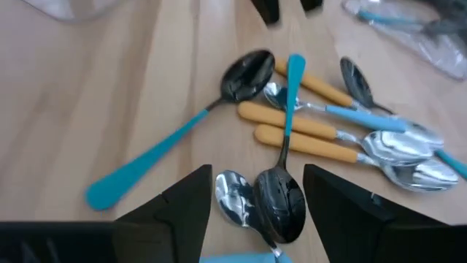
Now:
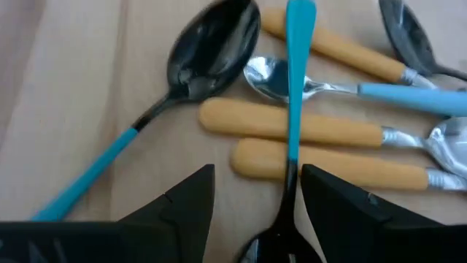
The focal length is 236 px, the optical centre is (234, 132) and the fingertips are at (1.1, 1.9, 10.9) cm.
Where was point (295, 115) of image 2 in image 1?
[289, 116]
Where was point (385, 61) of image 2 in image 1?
[342, 95]
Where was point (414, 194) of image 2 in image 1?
[350, 165]
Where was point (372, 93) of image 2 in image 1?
[333, 111]
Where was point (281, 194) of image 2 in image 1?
[279, 153]
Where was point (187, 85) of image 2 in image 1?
[235, 92]
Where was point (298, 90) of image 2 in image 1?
[292, 104]
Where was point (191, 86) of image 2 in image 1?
[235, 93]
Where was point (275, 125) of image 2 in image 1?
[278, 120]
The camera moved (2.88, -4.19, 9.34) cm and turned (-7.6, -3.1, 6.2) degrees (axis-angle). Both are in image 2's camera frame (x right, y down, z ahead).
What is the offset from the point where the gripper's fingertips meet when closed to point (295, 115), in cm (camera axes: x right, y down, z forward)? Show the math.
In image 1: (289, 116)
Lens distortion: small
With the camera's turn undone = (289, 116) rotated by (7.6, 3.1, -6.2) degrees = (300, 77)
Disparity in y = 77 - 115 = -38 px
Pixels from centre = 77 - 132 = -55 px
Depth = (focal length * move down - pixels from centre * move ahead) / disparity = (236 * (-4.19) - (-55) * 9.34) / (-38) = (-988.84 - (-513.7)) / (-38) = -475.14 / (-38) = 12.5 cm
Right of the camera = (x - centre x) * depth / focal length = (295 - 234) * 12.5 / 236 = 3.2 cm
Down from the camera = (y - centre y) * depth / focal length = (115 - 132) * 12.5 / 236 = -0.9 cm
From the fingertips = (right, down, depth) - fingertips = (3.2, -0.9, 12.5) - (1.1, 1.9, 10.9) = (2.1, -2.8, 1.6) cm
Would closing now pinch that exact spot? no
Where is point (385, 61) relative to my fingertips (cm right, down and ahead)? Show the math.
In image 1: (342, 95)
Lens distortion: small
With the camera's turn undone = (342, 95) rotated by (7.6, 3.1, -6.2) degrees = (355, 48)
Disparity in x = 355 - 385 = -30 px
Pixels from centre = 355 - 234 = 121 px
Depth = (focal length * move right - pixels from centre * move ahead) / disparity = (236 * 2.88 - 121 * 9.34) / (-30) = (679.68 - 1130.14) / (-30) = -450.46 / (-30) = 15.0 cm
Right of the camera = (x - centre x) * depth / focal length = (385 - 234) * 15.0 / 236 = 9.6 cm
Down from the camera = (y - centre y) * depth / focal length = (61 - 132) * 15.0 / 236 = -4.5 cm
From the fingertips = (right, down, depth) - fingertips = (9.6, -4.5, 15.0) - (1.1, 1.9, 10.9) = (8.5, -6.4, 4.1) cm
Would closing now pinch that exact spot? no
